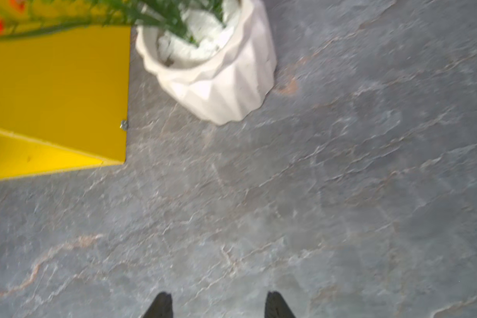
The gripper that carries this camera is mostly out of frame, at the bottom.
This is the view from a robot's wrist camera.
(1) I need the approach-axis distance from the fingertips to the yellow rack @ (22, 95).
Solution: 4 in
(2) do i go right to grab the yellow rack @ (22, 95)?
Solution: No
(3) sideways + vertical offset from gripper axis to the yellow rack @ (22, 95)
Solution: Left: 5 in, up: 2 in
